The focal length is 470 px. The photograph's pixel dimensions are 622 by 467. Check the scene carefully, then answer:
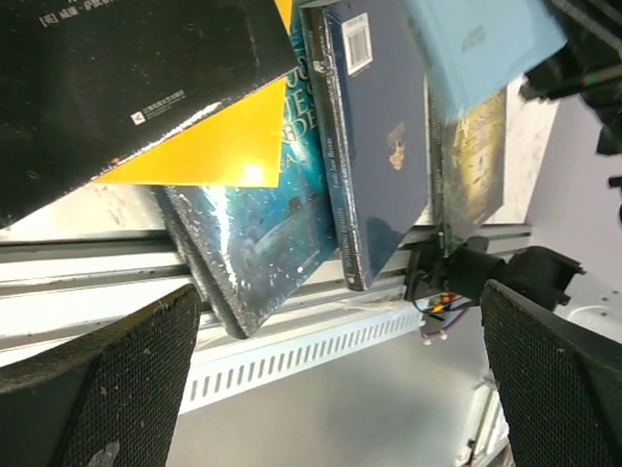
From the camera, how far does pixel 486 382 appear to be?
86.2cm

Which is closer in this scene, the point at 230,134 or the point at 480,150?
the point at 230,134

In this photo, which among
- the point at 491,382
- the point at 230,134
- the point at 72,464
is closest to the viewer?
the point at 72,464

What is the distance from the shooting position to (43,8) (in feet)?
0.580

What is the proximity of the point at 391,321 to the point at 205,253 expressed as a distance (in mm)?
305

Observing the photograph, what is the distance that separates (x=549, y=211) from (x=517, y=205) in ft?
0.352

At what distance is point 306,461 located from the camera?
0.500 meters

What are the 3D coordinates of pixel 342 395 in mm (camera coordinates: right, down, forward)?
(35, 177, 510)

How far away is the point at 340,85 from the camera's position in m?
0.299

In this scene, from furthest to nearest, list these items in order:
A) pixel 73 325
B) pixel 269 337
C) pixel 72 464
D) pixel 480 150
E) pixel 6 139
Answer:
pixel 480 150, pixel 269 337, pixel 73 325, pixel 6 139, pixel 72 464

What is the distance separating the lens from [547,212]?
79.6 cm

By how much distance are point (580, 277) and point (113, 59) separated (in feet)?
1.579

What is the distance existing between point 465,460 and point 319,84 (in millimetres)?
917

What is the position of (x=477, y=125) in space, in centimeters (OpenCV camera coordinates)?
(18.7, -12.1, 51.3)

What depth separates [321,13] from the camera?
0.902 feet

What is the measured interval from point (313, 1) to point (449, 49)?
132mm

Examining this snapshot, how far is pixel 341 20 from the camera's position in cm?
28.6

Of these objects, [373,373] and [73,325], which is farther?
[373,373]

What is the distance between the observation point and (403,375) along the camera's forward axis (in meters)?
0.607

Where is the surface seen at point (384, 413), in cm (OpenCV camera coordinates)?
(9.6, 23.3, 59.9)

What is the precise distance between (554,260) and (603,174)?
0.336 meters

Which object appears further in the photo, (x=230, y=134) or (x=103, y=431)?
(x=230, y=134)

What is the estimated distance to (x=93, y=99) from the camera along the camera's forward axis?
0.631 feet
